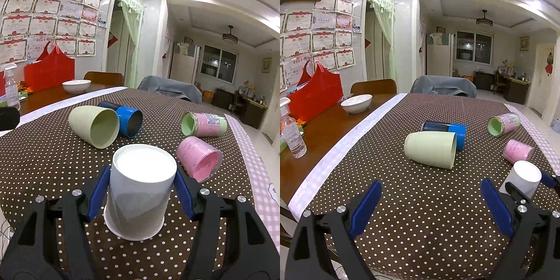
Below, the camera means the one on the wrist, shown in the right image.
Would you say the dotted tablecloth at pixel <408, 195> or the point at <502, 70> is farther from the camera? The point at <502, 70> is more distant.
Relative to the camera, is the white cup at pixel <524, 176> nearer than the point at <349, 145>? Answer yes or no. Yes.
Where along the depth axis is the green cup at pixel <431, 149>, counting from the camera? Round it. Estimated at 0.26 metres.
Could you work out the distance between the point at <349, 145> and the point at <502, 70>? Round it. 5.28 metres
